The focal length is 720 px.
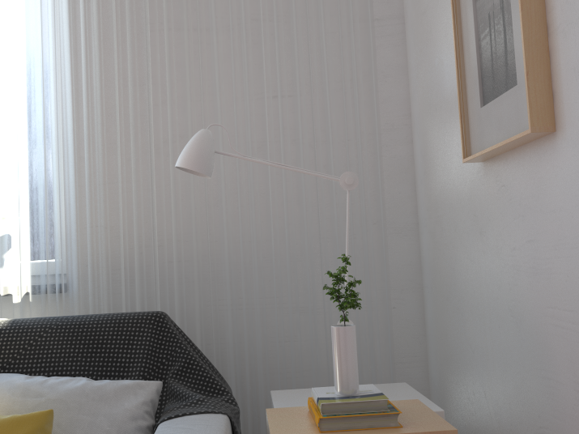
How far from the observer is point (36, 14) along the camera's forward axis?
238cm

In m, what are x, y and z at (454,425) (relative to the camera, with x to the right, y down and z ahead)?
(0.50, 0.63, 2.19)

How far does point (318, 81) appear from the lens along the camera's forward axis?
2418 mm

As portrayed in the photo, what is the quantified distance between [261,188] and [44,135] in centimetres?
74

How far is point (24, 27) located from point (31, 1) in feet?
0.32

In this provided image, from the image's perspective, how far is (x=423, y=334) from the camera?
248 cm

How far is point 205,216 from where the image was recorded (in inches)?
93.1

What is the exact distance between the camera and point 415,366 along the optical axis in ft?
8.09

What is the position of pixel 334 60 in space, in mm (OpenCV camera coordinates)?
(154, -533, 2432)

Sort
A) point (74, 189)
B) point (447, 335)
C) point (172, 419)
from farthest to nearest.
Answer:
point (74, 189)
point (447, 335)
point (172, 419)

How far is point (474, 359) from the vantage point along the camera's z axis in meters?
1.97

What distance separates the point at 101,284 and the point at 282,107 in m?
0.84

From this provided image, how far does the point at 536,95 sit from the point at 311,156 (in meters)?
1.08

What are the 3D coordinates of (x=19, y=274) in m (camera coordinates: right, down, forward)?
(-0.87, 0.18, 2.32)

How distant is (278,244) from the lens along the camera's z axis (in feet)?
7.85

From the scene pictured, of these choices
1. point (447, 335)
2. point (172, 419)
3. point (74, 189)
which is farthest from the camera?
point (74, 189)

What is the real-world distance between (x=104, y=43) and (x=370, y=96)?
0.91 meters

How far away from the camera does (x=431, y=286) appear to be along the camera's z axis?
2.38 meters

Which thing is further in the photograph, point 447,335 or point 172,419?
point 447,335

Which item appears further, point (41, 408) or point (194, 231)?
point (194, 231)

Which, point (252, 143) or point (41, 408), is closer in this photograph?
point (41, 408)

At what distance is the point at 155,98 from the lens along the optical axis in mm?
2406

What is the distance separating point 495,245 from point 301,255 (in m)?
0.78
